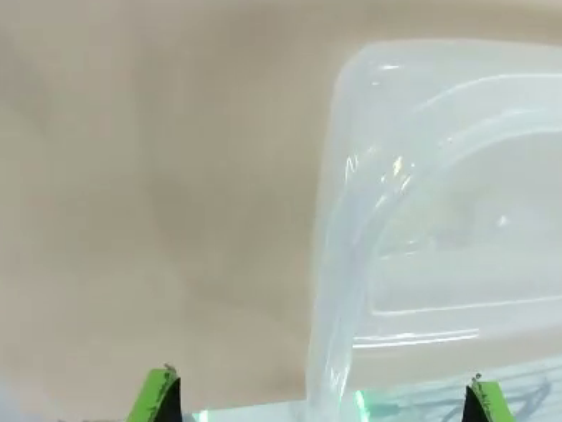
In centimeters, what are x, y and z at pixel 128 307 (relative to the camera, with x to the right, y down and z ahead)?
(-7.3, 4.5, 23.9)

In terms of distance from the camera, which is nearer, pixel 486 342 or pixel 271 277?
pixel 271 277

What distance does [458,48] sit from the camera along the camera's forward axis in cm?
18.5

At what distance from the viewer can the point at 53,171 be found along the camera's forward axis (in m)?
0.195

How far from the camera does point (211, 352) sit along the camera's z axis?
0.262m

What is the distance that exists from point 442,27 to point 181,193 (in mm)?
121

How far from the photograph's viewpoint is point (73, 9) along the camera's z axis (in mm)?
162

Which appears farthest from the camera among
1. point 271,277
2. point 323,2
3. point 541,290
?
point 541,290

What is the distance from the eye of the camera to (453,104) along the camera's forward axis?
19.4cm

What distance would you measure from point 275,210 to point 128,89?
0.258ft

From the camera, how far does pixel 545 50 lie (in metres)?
0.188

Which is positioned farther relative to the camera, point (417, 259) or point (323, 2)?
point (417, 259)

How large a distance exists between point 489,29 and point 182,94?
0.390 feet

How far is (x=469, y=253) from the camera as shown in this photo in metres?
0.245

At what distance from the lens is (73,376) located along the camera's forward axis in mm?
262

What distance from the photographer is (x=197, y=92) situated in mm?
186

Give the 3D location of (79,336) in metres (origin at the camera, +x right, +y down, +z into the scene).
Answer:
(-0.103, 0.062, 0.245)

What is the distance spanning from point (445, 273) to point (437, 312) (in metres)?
0.028

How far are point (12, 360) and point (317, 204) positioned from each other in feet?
0.609

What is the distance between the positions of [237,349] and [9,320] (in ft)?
0.393

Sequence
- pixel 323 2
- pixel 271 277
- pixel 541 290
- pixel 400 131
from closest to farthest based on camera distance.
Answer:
1. pixel 323 2
2. pixel 400 131
3. pixel 271 277
4. pixel 541 290

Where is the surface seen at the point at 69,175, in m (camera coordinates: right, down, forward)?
(-0.085, -0.015, 0.197)

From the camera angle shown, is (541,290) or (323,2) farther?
(541,290)
